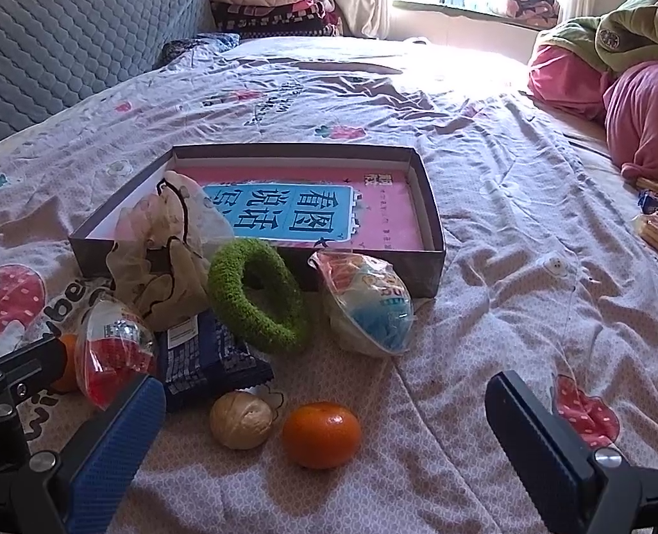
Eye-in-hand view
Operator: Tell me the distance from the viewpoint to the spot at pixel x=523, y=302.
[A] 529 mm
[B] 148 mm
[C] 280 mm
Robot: [C] 280 mm
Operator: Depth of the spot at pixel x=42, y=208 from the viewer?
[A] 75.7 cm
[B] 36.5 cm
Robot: [B] 36.5 cm
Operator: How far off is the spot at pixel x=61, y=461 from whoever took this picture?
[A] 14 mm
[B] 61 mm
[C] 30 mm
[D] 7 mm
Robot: [B] 61 mm
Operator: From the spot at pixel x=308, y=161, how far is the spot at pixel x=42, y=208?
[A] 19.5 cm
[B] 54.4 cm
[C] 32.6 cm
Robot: [C] 32.6 cm
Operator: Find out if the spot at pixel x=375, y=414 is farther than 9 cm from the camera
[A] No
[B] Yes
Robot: [B] Yes
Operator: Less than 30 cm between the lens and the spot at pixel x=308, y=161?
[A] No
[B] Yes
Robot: [A] No
